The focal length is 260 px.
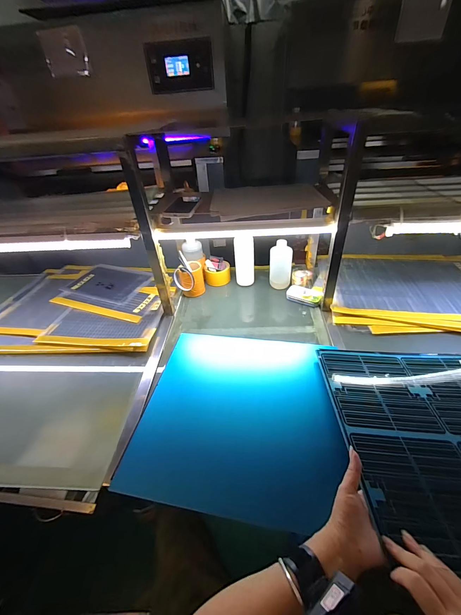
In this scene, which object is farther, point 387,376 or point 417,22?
point 417,22

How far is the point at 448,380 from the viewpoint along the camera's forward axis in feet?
2.016

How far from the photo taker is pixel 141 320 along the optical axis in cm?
82.6

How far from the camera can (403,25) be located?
1.590m

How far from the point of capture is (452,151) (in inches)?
66.40

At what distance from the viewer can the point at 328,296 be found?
2.592 feet

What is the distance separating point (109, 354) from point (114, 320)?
0.143m

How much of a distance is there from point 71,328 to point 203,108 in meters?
1.820

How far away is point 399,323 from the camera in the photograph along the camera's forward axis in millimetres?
766

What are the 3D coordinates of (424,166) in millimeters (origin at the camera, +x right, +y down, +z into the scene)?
(1292, -935, 1762)

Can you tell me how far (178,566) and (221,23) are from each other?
2457 millimetres

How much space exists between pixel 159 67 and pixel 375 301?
6.640ft

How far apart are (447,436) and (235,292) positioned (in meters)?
0.703

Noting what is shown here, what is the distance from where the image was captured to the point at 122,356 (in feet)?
2.396

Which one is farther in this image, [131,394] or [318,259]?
[318,259]

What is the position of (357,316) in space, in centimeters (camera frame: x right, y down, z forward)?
(37.8, 2.8, 78.6)

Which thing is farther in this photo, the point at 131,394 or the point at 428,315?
the point at 428,315

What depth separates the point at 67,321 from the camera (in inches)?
33.14

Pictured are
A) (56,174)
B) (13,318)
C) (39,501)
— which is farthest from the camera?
(56,174)

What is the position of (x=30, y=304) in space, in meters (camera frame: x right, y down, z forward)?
(-0.706, -0.009, 0.936)

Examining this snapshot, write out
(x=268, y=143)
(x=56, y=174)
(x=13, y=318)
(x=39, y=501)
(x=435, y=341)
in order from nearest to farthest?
(x=39, y=501) < (x=435, y=341) < (x=13, y=318) < (x=56, y=174) < (x=268, y=143)

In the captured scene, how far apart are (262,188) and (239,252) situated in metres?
0.825

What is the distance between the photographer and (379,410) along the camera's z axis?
54.7cm
